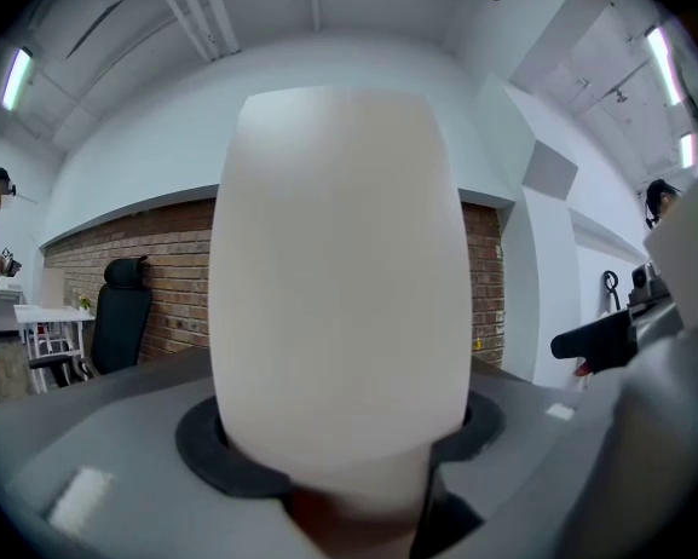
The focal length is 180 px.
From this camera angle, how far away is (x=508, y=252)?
0.71 m

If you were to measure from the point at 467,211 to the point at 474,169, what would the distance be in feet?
0.64

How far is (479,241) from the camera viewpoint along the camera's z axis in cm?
73.9

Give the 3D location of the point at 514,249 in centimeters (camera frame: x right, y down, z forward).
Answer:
(77.1, -13.6, 66.9)

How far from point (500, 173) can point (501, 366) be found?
928 millimetres

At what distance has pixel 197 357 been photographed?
1.773 feet

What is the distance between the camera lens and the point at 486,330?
0.71 meters

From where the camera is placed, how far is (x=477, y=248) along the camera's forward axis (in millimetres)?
735

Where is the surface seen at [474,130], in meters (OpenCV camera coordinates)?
(0.633, -0.754, 0.650)

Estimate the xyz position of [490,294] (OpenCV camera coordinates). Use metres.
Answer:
(0.655, 0.072, 0.720)

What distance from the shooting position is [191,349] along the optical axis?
0.61 m

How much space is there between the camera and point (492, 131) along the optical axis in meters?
0.64

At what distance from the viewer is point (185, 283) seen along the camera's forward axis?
2.232 ft

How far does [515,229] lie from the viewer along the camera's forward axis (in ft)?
2.14
